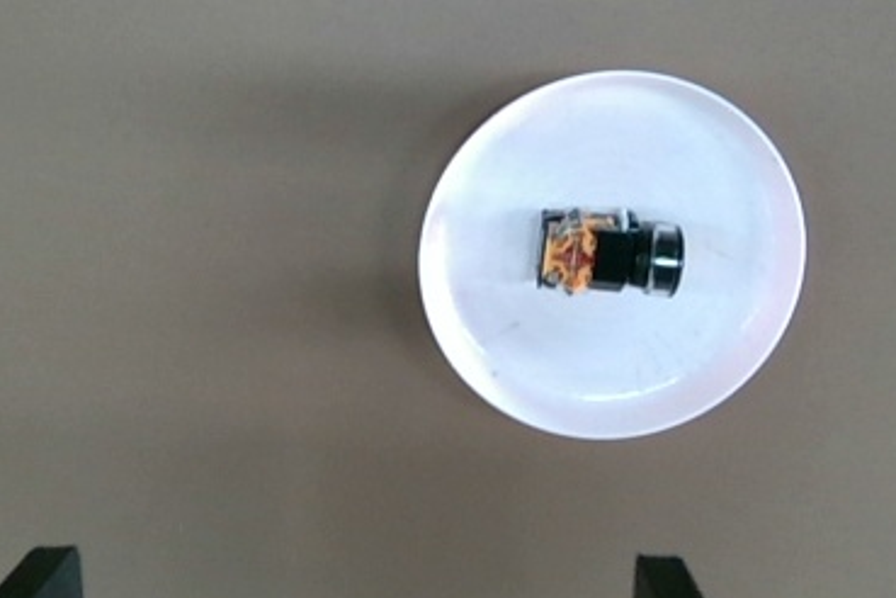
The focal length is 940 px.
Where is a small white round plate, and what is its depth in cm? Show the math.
Position in the image: (593, 363)
Opposite edges: (475, 391), (747, 119)
Span in the image = sqrt((747 - 475)^2 + (391 - 119)^2) = 385 px
True span: about 18.5 cm
Distance from the camera = focal length * true span / span in the image = 940 * 18.5 / 385 = 45.2 cm
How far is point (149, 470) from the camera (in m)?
0.505
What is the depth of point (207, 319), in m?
0.481
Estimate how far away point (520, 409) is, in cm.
47.8
